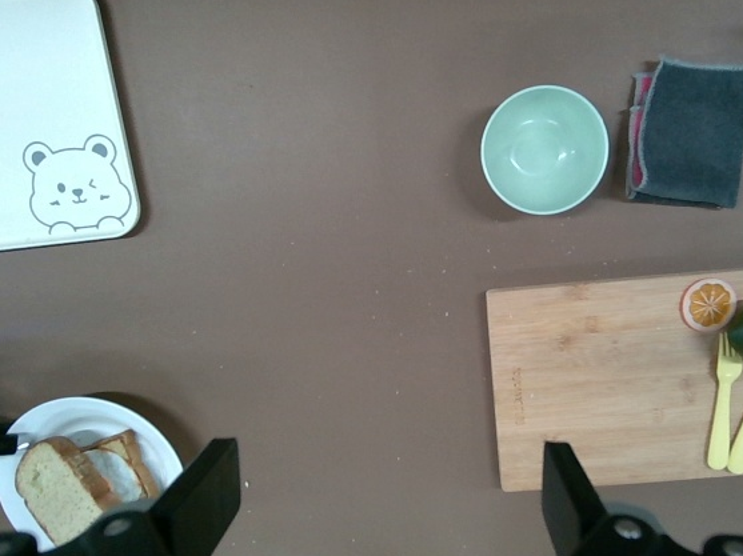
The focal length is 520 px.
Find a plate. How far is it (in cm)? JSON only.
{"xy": [87, 420], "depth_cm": 59.7}
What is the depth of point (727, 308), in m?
0.54
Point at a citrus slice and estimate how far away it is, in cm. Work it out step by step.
Position in the image: (710, 298)
Edge pixels: (682, 305), (735, 305)
Apparent span = 735 - 682 = 53 px
True span: about 5.5 cm
Depth = focal length * true span / apparent span = 520 * 5.5 / 53 = 54.0 cm
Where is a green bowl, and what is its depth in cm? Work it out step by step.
Position in the image: (543, 147)
Edge pixels: (544, 86), (544, 214)
Apparent span = 214 - 86 = 128 px
True span: about 12.0 cm
Depth = focal length * true span / apparent span = 520 * 12.0 / 128 = 48.8 cm
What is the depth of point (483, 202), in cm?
54.7
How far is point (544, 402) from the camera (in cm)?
56.9
